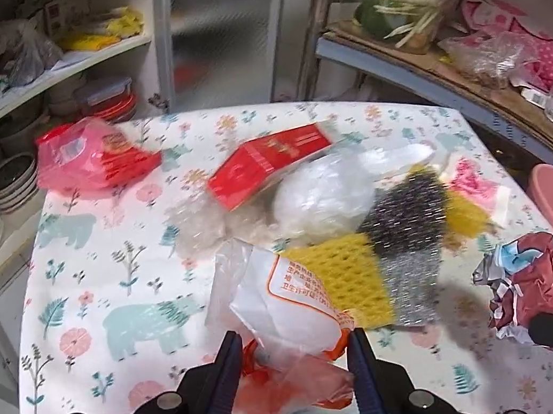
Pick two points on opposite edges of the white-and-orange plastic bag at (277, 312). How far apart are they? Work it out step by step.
Actual size ≈ 6.2 cm
Opposite edges: (263, 248), (298, 408)
Apparent size = √((298 - 263)² + (408 - 248)²) = 164 px
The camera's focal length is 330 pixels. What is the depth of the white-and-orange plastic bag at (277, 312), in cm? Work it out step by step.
Distance from the camera = focal length × actual size / apparent size = 330 × 6.2 / 164 = 12.5 cm
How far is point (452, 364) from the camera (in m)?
0.197
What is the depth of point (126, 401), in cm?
15.6
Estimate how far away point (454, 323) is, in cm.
21.8
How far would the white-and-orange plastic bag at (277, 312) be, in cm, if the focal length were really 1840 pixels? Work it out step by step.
Distance from the camera = focal length × actual size / apparent size = 1840 × 6.2 / 164 = 69.6 cm
